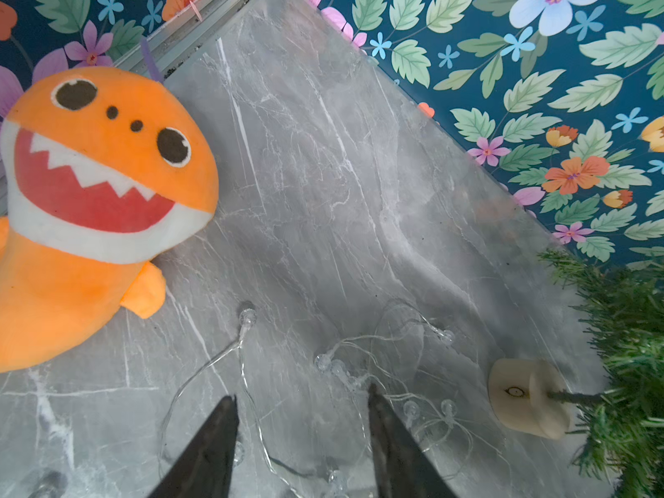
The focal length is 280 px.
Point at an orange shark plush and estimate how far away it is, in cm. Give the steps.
Position in the image: (111, 175)
Edge pixels: (25, 367), (145, 78)
Apparent size = √((145 − 25)² + (367 − 78)²) = 313 px
Actual size ≈ 18.2 cm
Distance = focal length × actual size / apparent size = 280 × 18.2 / 313 = 16.3 cm
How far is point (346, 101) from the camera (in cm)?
39.2
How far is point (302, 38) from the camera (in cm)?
38.7
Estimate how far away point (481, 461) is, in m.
0.328
